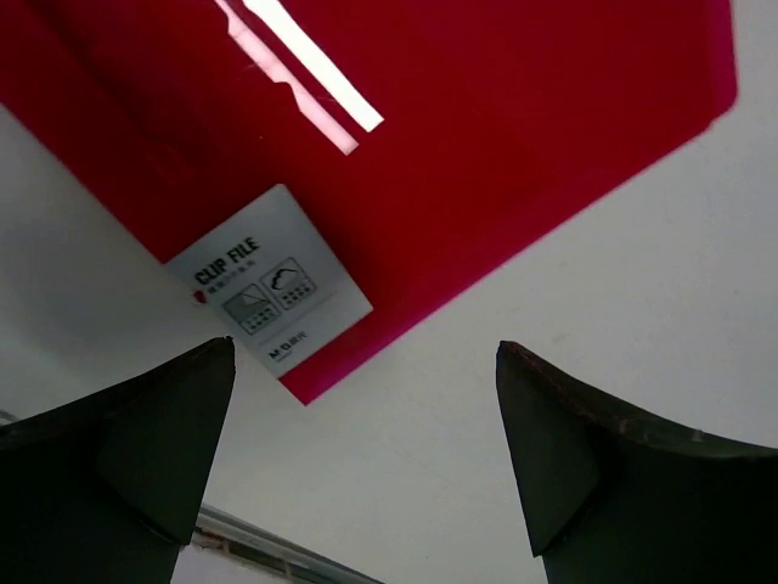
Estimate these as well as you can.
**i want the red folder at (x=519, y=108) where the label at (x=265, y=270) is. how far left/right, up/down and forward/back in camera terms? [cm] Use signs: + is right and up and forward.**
-10, -7, -1

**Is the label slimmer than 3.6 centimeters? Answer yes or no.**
no

